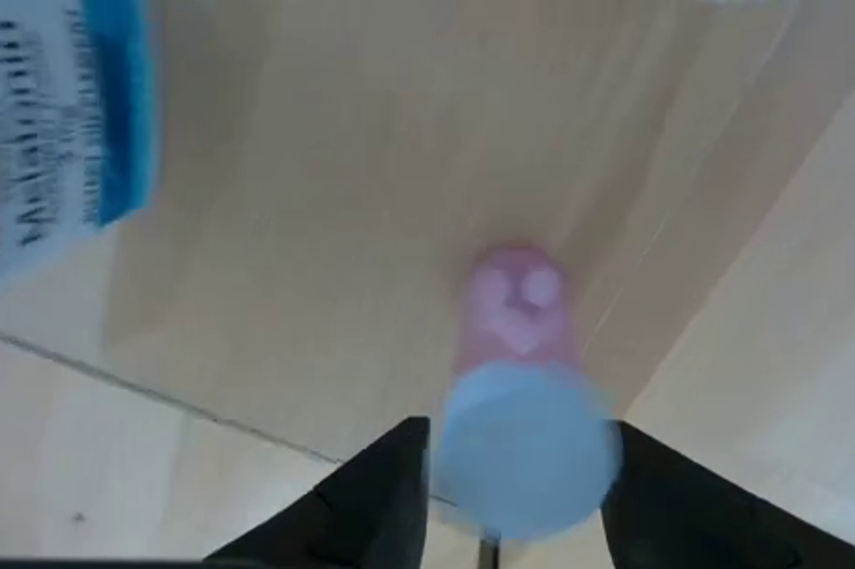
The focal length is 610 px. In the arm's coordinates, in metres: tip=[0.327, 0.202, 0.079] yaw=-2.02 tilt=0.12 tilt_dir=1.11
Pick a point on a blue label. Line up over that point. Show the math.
Blue label: at (10, 139)
Going straight down, the gripper lands at: (517, 448)
Offset right in the picture ≈ -0.075 m
Offset up in the picture ≈ 0.055 m
Picture right, in the arm's axes = (cos(yaw), sin(yaw)) = (cos(-2.02), sin(-2.02)) = (-0.434, -0.901)
Picture up, in the arm's axes = (-sin(yaw), cos(yaw)) = (0.901, -0.434)
Move = offset right × picture right + offset up × picture up = -0.075 × (-0.434, -0.901) + 0.055 × (0.901, -0.434) = (0.082, 0.044) m
New position = tip + move = (0.327, 0.202) + (0.082, 0.044) = (0.409, 0.246) m
Distance to move = √(0.082² + 0.044²) = 0.093 m
Lined up to begin with (within 0.02 m)? 0.093 ≥ 0.02, so no
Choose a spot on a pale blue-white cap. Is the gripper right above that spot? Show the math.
Pale blue-white cap: at (521, 429)
Going straight down, the gripper lands at: (517, 448)
Offset right in the picture ≈ 0.002 m
Offset up in the picture ≈ 0.013 m
Picture right, in the arm's axes = (cos(yaw), sin(yaw)) = (cos(-2.02), sin(-2.02)) = (-0.434, -0.901)
Picture up, in the arm's axes = (-sin(yaw), cos(yaw)) = (0.901, -0.434)
Move = offset right × picture right + offset up × picture up = 0.002 × (-0.434, -0.901) + 0.013 × (0.901, -0.434) = (0.011, -0.007) m
New position = tip + move = (0.327, 0.202) + (0.011, -0.007) = (0.338, 0.195) m
Distance to move = √(0.011² + (-0.007)²) = 0.013 m
Lined up (within 0.02 m)? 0.013 < 0.02, so yes
